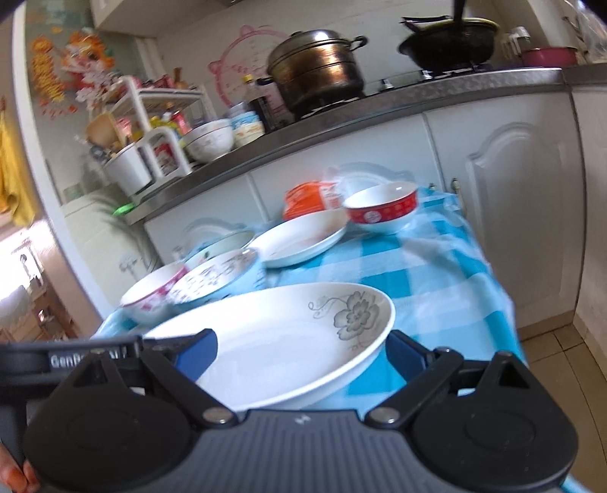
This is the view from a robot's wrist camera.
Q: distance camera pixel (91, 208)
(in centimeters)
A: That's 65.8 cm.
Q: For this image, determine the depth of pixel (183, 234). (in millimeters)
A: Looks like 724 mm.
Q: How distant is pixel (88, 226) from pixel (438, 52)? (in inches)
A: Close to 41.6 in.
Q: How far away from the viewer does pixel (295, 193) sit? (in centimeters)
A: 53.3 cm or so.
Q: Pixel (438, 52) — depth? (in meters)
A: The depth is 0.500 m.
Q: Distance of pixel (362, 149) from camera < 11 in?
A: no
